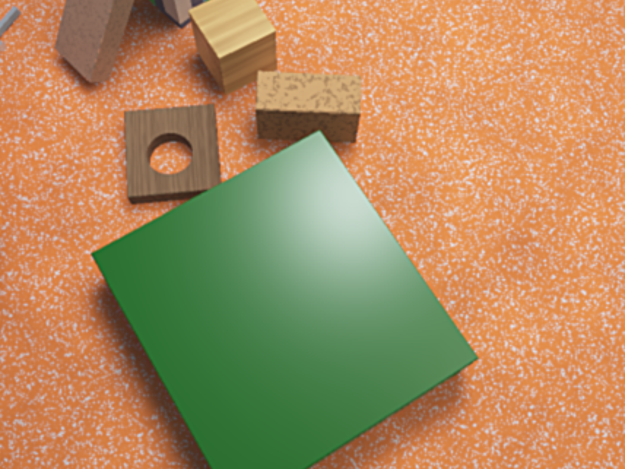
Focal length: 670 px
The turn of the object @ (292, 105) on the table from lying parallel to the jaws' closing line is 2°.
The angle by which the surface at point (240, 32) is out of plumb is 90°.
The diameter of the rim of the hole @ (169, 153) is 31 mm.
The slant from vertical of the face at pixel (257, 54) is 0°.
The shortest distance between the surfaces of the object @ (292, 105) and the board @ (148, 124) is 28 mm.
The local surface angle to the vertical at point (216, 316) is 90°.
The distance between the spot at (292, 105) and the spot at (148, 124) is 103 mm.
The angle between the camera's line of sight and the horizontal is 68°.
